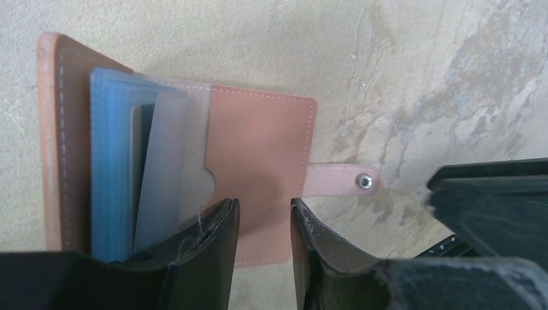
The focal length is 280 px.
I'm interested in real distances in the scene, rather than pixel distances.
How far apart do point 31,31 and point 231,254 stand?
121 mm

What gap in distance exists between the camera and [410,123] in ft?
0.674

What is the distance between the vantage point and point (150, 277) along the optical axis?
4.5 centimetres

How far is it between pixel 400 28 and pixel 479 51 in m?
0.089

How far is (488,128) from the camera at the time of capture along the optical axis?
24.8 cm

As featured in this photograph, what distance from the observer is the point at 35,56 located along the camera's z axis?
11.0 cm

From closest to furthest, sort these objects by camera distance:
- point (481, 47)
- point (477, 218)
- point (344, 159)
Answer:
point (477, 218), point (344, 159), point (481, 47)

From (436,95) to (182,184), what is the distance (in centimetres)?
19.4

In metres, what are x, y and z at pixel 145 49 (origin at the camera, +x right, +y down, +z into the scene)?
(-0.061, -0.049, 0.126)

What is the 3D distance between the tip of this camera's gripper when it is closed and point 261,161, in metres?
0.026

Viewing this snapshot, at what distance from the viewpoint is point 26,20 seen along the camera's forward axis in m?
0.107

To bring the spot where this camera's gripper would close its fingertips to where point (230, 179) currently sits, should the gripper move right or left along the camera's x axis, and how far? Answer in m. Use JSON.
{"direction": "left", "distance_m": 0.019}

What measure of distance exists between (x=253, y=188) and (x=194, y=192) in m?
0.033

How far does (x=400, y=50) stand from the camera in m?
0.187

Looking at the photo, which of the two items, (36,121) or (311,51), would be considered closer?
(36,121)

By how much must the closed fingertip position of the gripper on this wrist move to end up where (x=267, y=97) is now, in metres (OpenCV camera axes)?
(0.002, -0.058, 0.005)

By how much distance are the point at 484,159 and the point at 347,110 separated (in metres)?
0.169

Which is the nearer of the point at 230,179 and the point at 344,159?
the point at 230,179

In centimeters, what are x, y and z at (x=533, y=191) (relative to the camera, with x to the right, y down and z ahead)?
(8.0, 1.1, 8.6)

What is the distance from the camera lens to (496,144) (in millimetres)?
259

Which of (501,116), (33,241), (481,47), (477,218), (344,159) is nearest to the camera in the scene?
(477,218)

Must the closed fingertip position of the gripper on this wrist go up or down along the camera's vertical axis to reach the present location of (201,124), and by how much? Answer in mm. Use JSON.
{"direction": "up", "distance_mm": 42}

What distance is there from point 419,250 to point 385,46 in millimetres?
176

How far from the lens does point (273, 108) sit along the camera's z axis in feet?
0.510

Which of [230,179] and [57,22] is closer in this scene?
[57,22]

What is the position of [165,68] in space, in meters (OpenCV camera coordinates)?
(-0.053, -0.042, 0.131)

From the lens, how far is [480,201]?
96 mm
